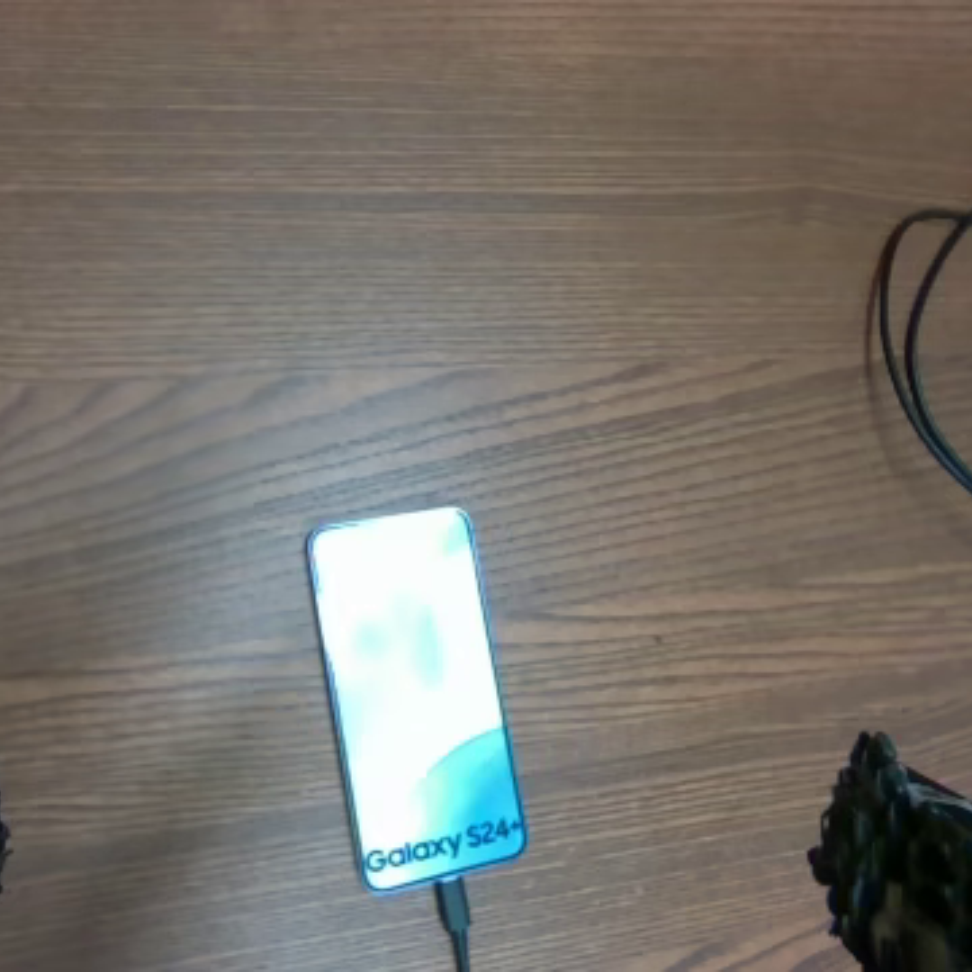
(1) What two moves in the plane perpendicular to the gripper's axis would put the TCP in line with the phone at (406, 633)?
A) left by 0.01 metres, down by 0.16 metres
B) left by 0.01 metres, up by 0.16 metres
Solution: A)
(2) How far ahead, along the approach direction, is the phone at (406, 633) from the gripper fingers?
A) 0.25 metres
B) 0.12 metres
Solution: A)
